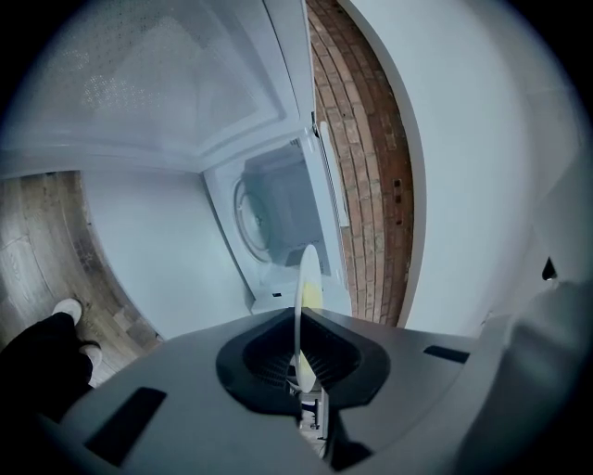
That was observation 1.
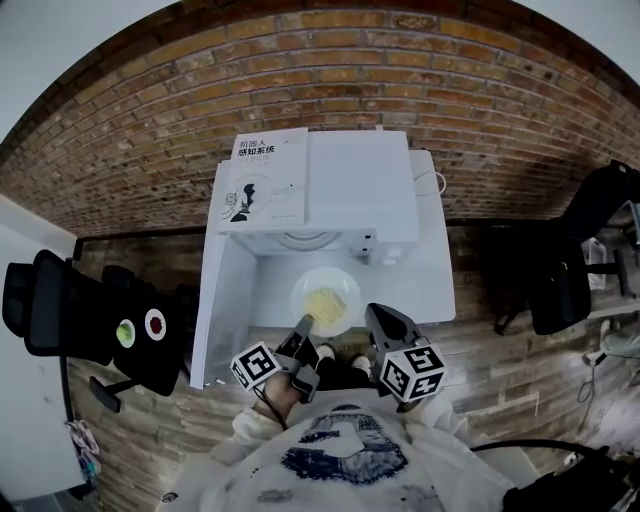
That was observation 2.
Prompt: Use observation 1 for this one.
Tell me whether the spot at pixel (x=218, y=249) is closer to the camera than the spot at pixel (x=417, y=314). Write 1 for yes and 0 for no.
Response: 1

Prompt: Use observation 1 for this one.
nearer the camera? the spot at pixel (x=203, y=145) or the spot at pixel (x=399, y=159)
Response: the spot at pixel (x=203, y=145)

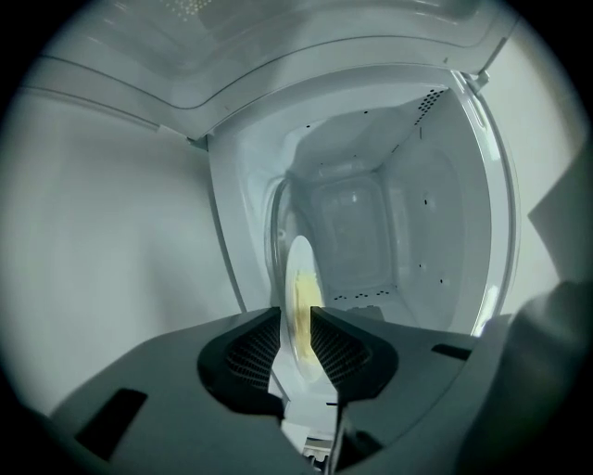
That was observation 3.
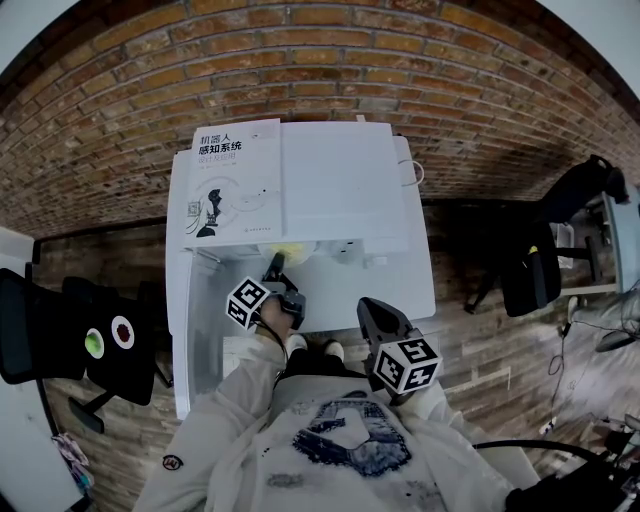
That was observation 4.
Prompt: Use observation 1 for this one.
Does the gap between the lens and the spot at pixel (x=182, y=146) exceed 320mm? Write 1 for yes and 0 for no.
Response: 0

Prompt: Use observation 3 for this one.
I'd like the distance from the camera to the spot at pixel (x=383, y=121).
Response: approximately 110mm

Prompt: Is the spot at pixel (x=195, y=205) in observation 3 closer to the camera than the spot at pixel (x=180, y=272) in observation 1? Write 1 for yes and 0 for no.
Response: 1

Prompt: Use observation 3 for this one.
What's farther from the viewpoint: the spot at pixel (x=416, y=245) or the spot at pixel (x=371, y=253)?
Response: the spot at pixel (x=371, y=253)

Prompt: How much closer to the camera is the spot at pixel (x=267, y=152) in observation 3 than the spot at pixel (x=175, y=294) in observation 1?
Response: 47mm

